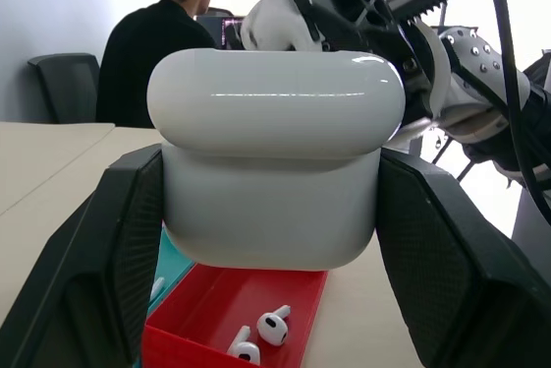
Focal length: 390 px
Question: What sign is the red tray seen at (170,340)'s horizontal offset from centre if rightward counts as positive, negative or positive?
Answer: negative

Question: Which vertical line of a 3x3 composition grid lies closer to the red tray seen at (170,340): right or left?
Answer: left

